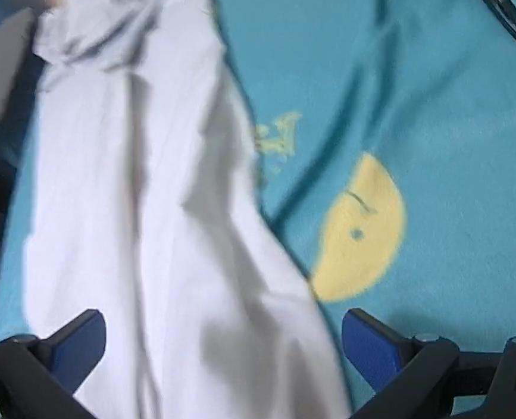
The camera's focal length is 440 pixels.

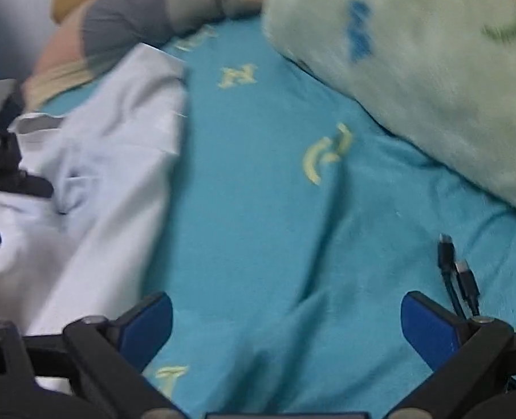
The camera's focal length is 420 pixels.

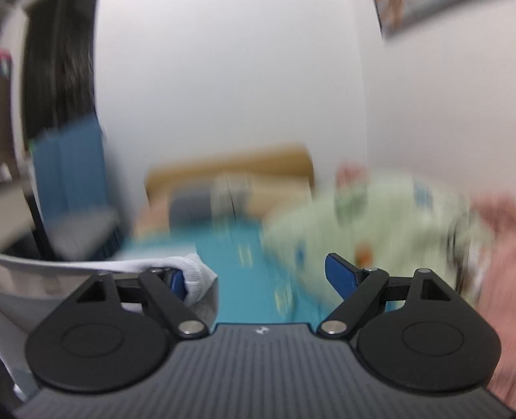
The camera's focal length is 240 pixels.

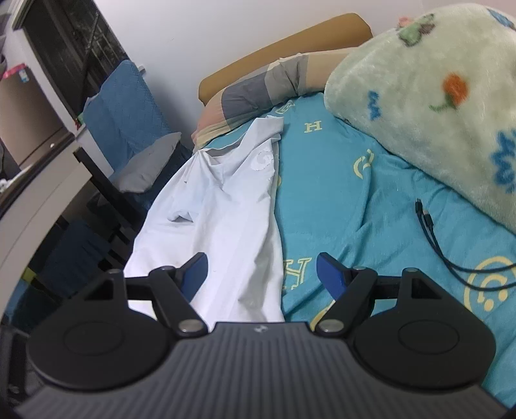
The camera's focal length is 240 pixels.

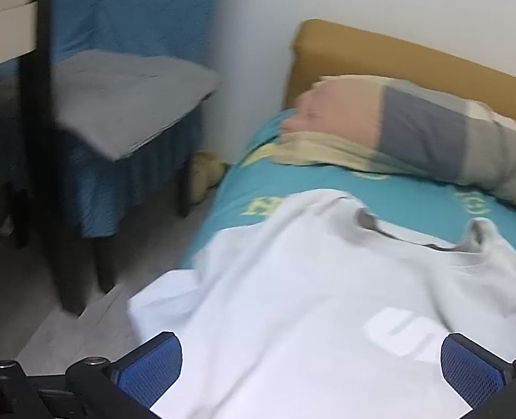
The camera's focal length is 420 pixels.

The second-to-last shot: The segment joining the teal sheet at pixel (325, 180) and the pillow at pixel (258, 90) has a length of 47.8 cm.
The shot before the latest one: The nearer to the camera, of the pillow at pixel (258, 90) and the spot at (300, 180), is the spot at (300, 180).
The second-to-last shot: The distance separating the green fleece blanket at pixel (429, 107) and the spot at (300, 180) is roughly 23.9 cm.
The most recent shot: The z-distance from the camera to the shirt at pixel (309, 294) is 39.0 cm.
